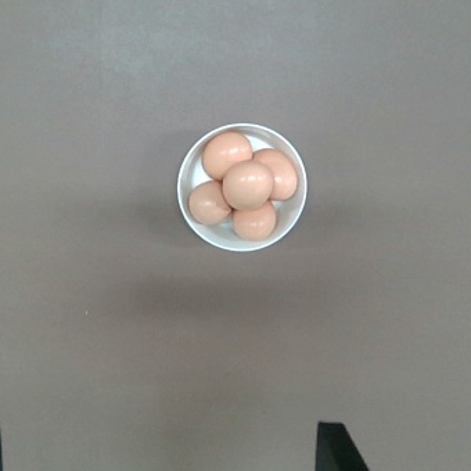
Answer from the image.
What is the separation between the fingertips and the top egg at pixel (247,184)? 0.335 m
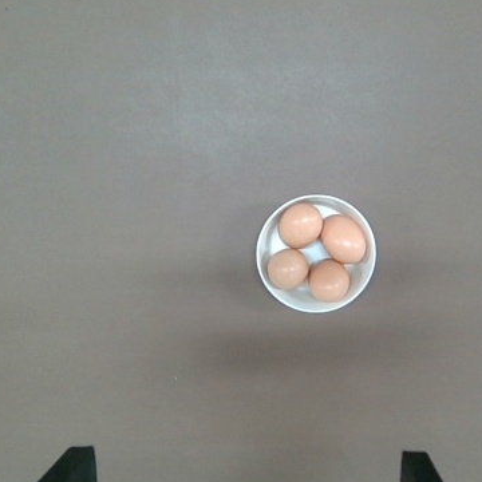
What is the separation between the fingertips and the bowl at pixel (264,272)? 0.368 m
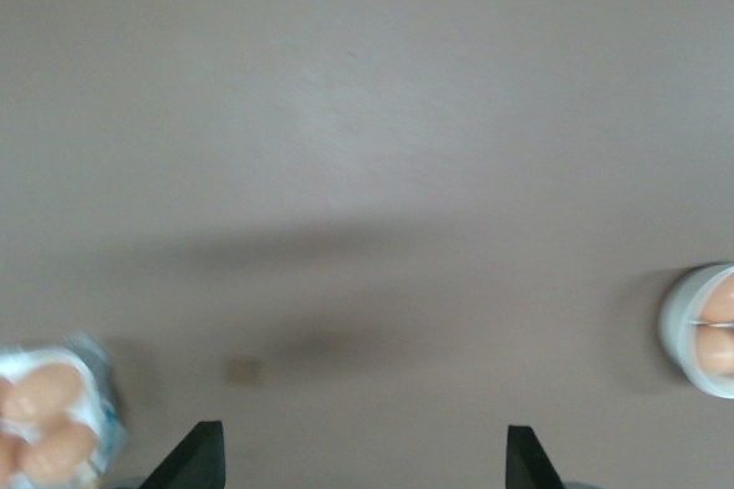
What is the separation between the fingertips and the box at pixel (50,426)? 0.304 m
